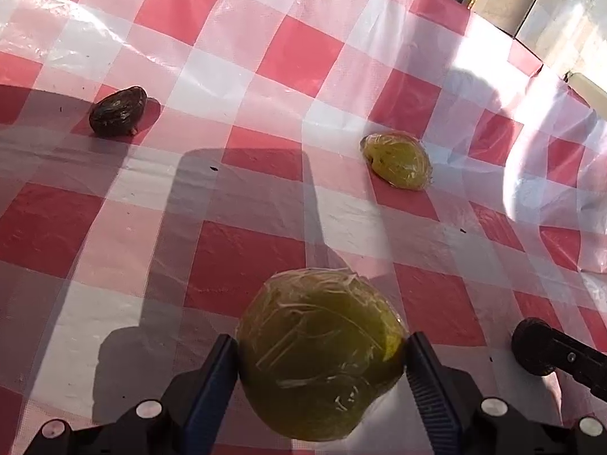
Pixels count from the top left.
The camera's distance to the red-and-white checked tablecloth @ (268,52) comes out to 0.243 m.
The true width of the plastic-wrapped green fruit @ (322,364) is 0.058 m.
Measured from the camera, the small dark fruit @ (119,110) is 0.180 m away.
